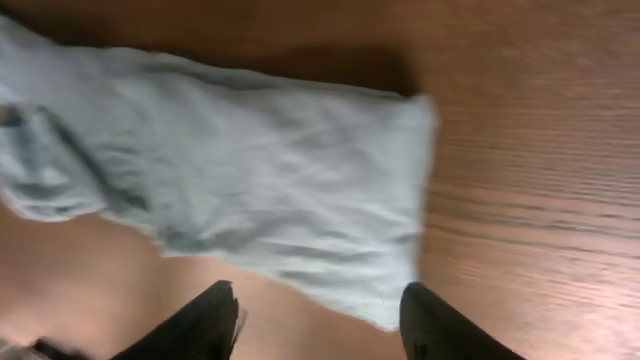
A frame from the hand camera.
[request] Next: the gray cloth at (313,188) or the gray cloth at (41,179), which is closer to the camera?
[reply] the gray cloth at (313,188)
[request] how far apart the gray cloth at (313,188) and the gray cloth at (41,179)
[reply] 28.6 cm
